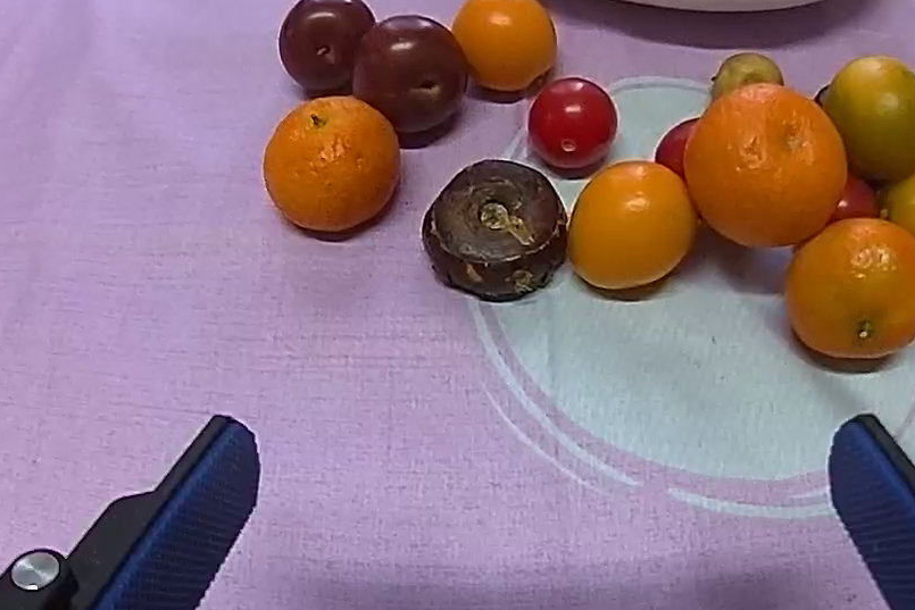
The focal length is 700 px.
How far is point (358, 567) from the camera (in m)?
0.15
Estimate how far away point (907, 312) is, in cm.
16.9
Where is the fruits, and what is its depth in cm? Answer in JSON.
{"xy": [764, 163], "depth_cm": 17.3}
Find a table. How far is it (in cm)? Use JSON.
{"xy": [97, 118], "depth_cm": 24.9}
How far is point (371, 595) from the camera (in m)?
0.15
